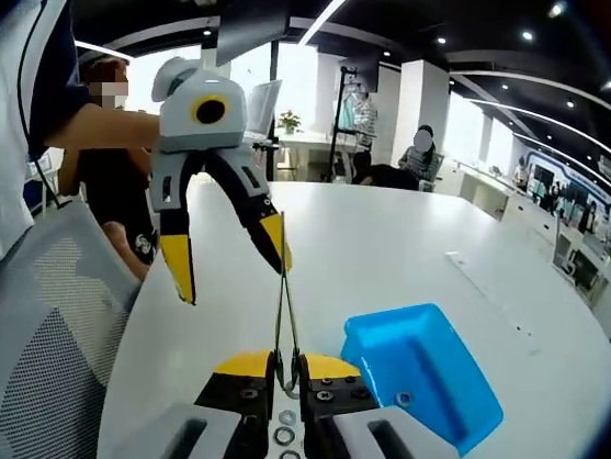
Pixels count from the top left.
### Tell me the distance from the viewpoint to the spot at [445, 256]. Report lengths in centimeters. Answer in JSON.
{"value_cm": 44.1}

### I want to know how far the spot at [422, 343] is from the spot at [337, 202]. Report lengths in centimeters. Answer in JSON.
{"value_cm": 46.4}

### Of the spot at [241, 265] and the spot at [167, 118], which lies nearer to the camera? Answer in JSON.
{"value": "spot at [167, 118]"}

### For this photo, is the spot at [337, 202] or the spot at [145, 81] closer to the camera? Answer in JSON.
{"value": "spot at [337, 202]"}

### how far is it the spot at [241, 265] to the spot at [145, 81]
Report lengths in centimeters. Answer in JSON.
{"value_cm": 444.7}

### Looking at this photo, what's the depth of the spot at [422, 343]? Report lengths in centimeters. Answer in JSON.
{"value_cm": 23.2}

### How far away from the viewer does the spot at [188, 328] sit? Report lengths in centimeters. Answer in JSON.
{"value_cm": 22.6}

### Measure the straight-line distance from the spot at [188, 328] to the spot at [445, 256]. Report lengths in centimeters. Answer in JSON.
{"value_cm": 49.8}

